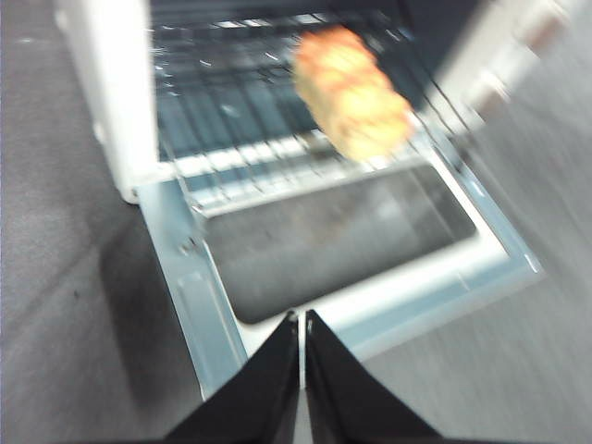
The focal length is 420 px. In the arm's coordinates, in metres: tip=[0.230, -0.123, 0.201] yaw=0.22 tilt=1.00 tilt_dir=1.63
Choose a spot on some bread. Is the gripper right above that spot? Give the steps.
Bread: at (350, 97)
Where the gripper would land: (240, 421)
Gap right in the image ≈ 0.047 m
Gap up in the image ≈ 0.182 m
Image right, in the arm's axes = (cos(yaw), sin(yaw)) = (cos(0.22), sin(0.22)) = (0.976, 0.218)
Image up, in the arm's axes = (-sin(yaw), cos(yaw)) = (-0.218, 0.976)
Move = gap right * image right + gap up * image up = 0.047 * (0.976, 0.218) + 0.182 * (-0.218, 0.976) = (0.006, 0.188) m
Target = tip + move = (0.230, -0.123) + (0.006, 0.188) = (0.236, 0.065) m
Distance to move = sqrt(0.006^2 + 0.188^2) = 0.188 m
Lined up (within 0.02 m)? 0.188 >= 0.02, so no
